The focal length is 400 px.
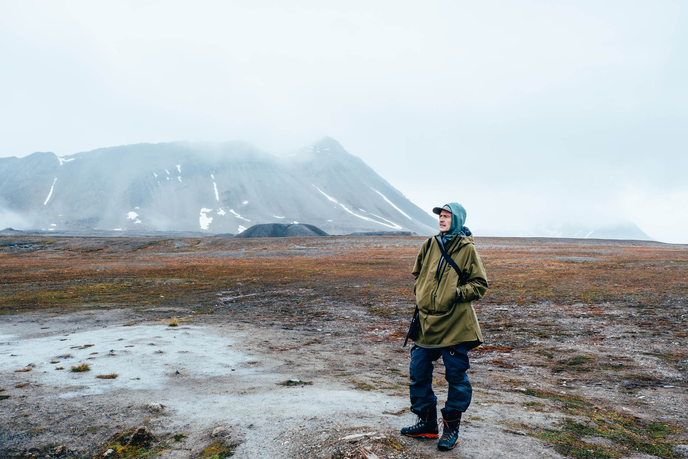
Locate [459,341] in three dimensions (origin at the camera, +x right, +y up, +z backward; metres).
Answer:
(1.36, -1.31, -4.65)

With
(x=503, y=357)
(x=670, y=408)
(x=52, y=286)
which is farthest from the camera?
(x=52, y=286)

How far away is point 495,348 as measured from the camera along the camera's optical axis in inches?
418

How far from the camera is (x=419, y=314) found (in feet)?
16.7

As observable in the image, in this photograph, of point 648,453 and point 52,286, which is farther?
point 52,286

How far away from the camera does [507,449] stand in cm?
443

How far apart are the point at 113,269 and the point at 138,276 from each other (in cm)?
715

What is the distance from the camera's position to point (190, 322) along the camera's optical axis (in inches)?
527

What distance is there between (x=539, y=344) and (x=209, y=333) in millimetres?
9360

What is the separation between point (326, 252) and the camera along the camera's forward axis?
2108 inches

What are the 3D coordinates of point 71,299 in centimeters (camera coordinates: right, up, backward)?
(-1262, -325, -1831)

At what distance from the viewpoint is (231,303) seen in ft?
59.2

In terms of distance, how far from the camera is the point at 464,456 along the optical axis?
422cm

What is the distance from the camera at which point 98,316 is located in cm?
1431

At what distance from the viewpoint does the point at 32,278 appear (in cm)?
2670

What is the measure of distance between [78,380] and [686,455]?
9.16 m

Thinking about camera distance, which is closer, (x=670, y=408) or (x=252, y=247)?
(x=670, y=408)

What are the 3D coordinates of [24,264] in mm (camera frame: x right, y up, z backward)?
(-31648, -3422, -39219)

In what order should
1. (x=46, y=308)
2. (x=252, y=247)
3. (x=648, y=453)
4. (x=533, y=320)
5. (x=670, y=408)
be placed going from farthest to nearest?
(x=252, y=247)
(x=46, y=308)
(x=533, y=320)
(x=670, y=408)
(x=648, y=453)

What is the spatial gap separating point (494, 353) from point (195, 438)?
7853 mm

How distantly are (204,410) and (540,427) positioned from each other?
15.4 ft

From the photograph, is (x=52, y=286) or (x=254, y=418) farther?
(x=52, y=286)

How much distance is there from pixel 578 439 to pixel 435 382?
2.99 metres
